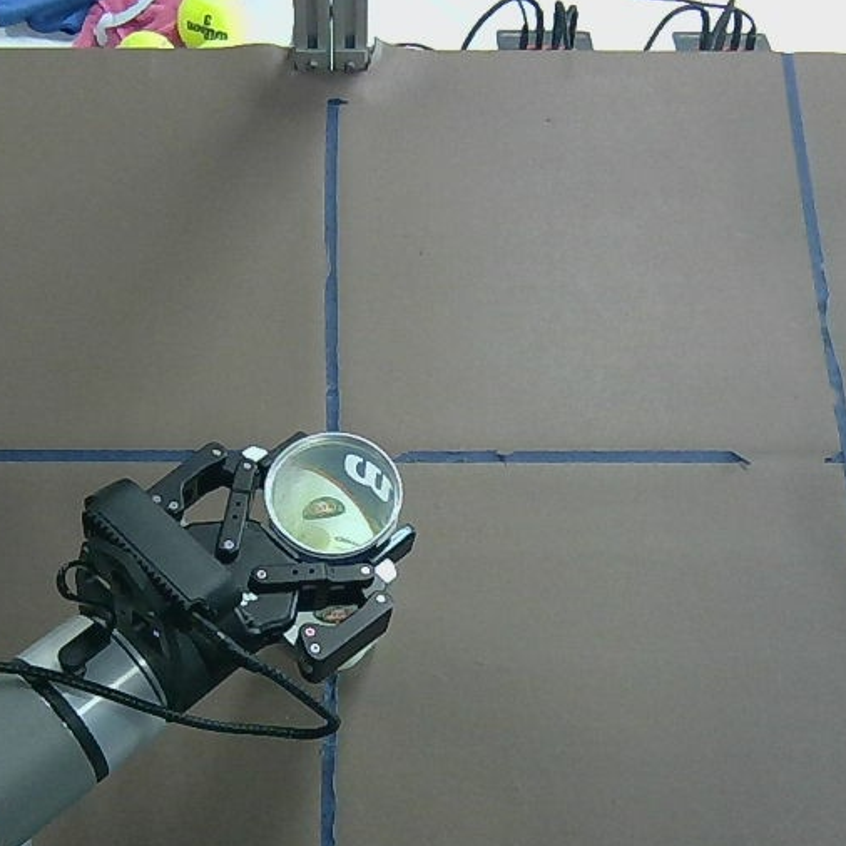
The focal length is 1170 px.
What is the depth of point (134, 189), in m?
0.982
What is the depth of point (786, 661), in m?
0.845
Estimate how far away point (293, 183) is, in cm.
98.6
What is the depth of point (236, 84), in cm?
102.5
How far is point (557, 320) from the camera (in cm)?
94.1
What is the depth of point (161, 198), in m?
0.981
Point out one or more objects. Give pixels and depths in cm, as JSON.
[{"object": "blue cloth", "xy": [67, 12], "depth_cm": 116.4}, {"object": "yellow tennis ball on desk", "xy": [204, 20], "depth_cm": 112.3}, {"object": "pink cloth", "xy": [163, 17], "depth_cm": 114.8}, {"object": "aluminium frame post", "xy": [330, 35], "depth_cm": 99.4}]
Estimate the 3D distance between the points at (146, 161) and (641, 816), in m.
0.669
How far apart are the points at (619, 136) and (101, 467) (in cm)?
53.1
